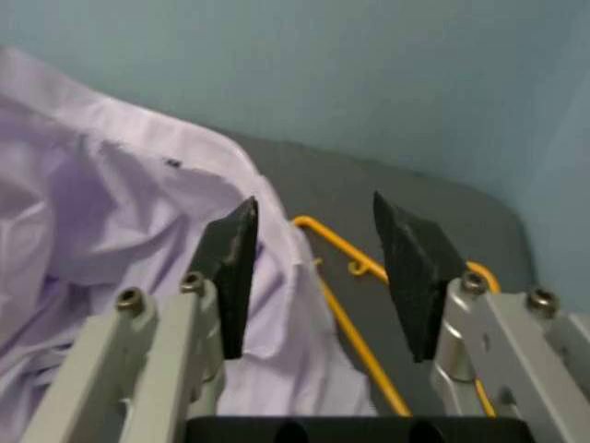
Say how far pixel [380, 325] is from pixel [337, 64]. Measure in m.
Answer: 0.335 m
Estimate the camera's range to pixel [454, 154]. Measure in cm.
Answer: 52.4 cm
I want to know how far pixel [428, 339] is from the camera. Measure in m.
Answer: 0.096 m
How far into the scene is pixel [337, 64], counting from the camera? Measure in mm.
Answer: 517 mm
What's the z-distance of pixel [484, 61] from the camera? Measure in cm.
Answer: 43.3 cm
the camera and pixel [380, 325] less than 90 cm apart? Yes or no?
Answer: yes
